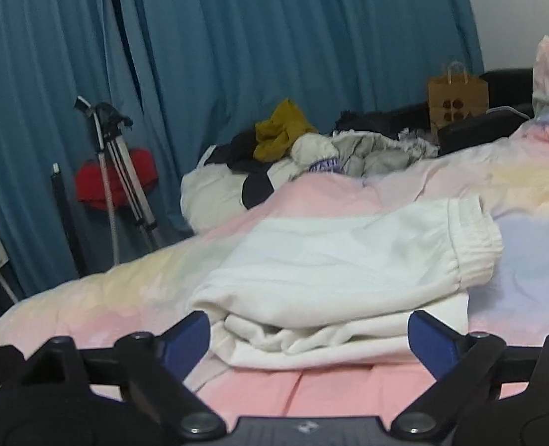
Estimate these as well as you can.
- Can you tell how far pixel (117,290) is from the camera?
Options: 0.16 m | 0.69 m | 0.08 m | 0.33 m
- 0.69 m
- Tell me how far into the scene pixel (546,296) sits, measured from the camera.
Options: 0.34 m | 1.63 m | 0.75 m
- 0.34 m
- Please report how much more distance separates the camera from pixel (118,32) than from pixel (454,269).
Options: 0.27 m | 2.54 m | 0.58 m | 1.21 m
- 1.21 m
- How far off is pixel (469,13) from whoever took this picture?
Options: 1.63 m | 1.13 m | 0.79 m | 2.35 m
- 1.63 m
- In this picture, how far from the camera is pixel (372,119)?
Options: 1.58 m | 0.72 m
- 1.58 m
- I'd like to know the distance between pixel (372,119) and pixel (117,290).
Options: 2.62 m | 1.32 m | 5.23 m | 10.44 m
- 1.32 m
- Please report the distance between the lens and pixel (506,101).
Options: 0.69 m | 1.39 m
- 1.39 m
